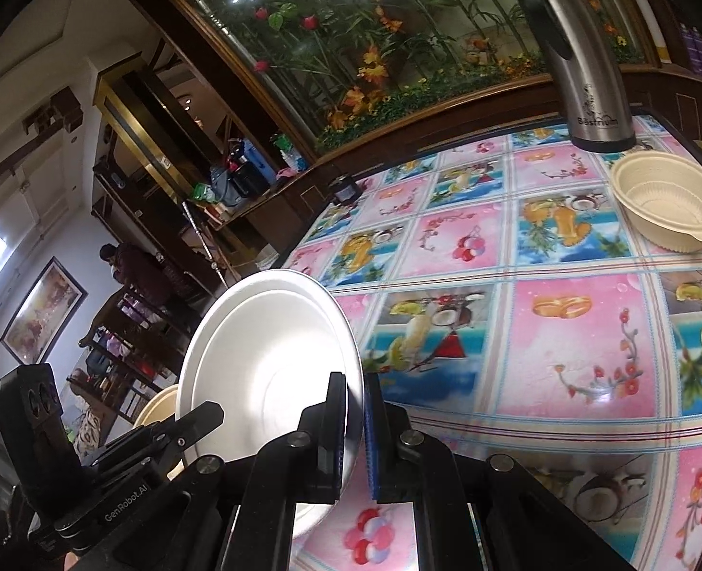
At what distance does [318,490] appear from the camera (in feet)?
0.207

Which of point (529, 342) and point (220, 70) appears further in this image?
point (220, 70)

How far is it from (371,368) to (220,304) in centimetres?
15.7

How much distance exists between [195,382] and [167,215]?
4.521 metres

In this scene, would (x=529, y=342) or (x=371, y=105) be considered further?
(x=371, y=105)

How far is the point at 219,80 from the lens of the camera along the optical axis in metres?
1.299

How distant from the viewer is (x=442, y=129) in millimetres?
1101

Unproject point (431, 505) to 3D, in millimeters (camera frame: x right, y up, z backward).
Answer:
(18, -48, -49)

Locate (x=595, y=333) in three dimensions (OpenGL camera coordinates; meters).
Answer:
(0.186, -0.033, -0.166)

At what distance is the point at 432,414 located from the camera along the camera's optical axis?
20.7 centimetres

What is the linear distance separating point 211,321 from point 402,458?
0.163 metres

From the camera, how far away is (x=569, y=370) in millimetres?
163

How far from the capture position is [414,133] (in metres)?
1.173

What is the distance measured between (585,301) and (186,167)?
245.1 cm

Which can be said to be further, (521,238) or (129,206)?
(129,206)

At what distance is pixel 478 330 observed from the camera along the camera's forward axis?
0.780 feet

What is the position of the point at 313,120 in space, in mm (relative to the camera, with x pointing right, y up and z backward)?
(-202, 900, -1421)

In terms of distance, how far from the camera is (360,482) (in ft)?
0.631

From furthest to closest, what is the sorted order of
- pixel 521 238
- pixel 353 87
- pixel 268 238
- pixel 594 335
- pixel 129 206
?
pixel 129 206 > pixel 268 238 > pixel 353 87 > pixel 521 238 > pixel 594 335

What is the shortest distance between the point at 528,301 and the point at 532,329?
0.031 metres

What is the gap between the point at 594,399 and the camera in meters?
0.136

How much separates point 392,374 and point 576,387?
160mm

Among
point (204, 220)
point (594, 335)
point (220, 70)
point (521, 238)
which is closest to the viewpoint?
point (594, 335)
